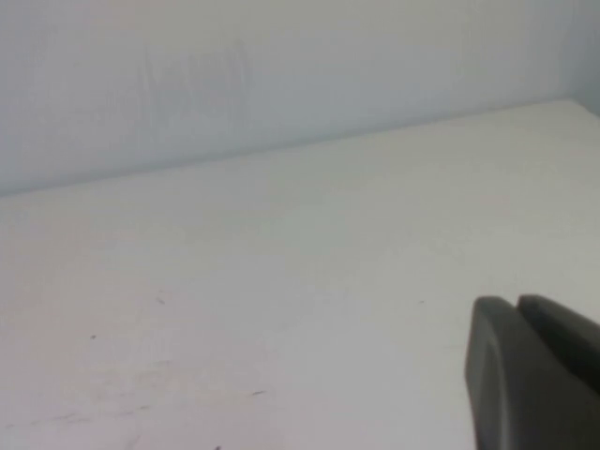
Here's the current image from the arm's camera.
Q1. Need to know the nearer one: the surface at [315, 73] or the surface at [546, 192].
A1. surface at [546, 192]

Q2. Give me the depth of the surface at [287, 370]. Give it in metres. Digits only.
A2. 0.395

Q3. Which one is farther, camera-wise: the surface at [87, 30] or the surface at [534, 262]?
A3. surface at [87, 30]

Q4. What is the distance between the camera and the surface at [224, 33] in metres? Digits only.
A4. 0.647

